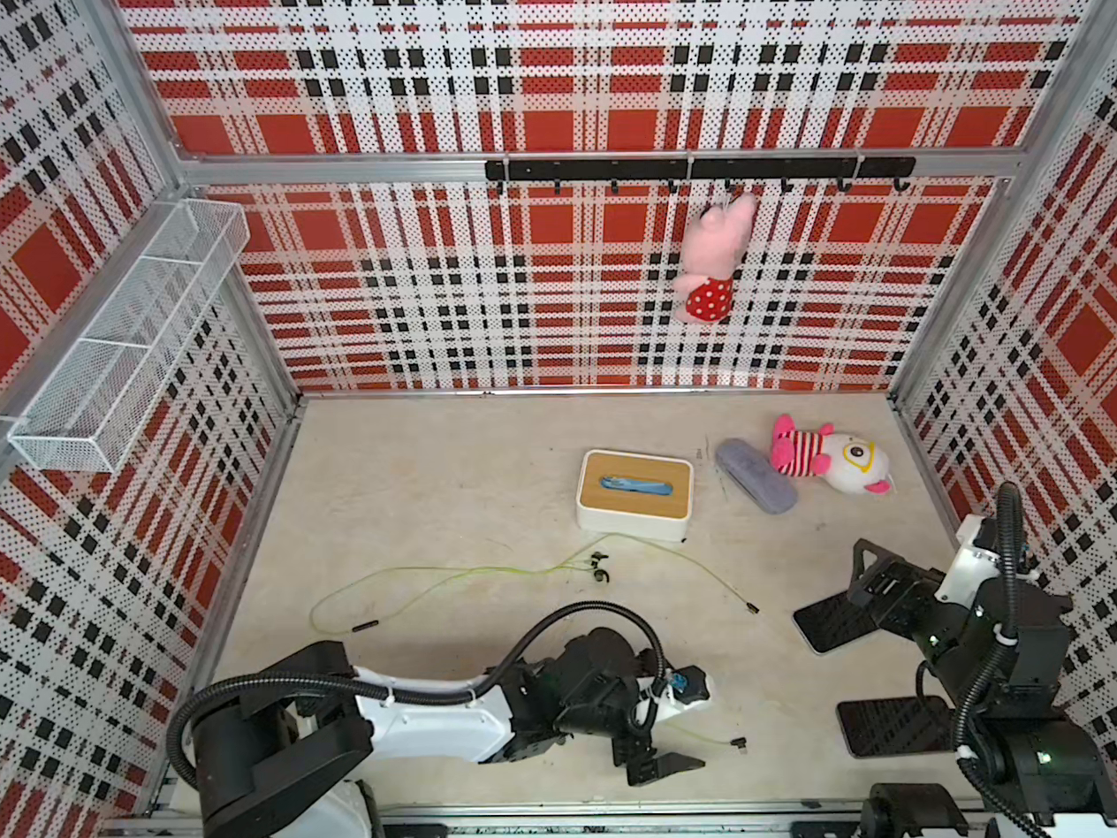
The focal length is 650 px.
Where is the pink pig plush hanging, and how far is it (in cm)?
(715, 239), 92.6 cm
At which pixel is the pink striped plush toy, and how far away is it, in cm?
(852, 465), 101.8 cm
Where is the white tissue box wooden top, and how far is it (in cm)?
(650, 496), 103.7 cm
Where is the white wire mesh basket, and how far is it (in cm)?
(86, 415), 69.5 cm
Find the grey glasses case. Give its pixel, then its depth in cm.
(747, 466), 108.6 cm
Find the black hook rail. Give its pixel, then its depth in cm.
(670, 172), 90.2 cm
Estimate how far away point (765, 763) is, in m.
0.83
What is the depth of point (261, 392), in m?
1.18
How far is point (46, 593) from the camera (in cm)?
70.0
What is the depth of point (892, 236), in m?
1.03
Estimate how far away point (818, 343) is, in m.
1.21
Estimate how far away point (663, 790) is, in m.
0.81
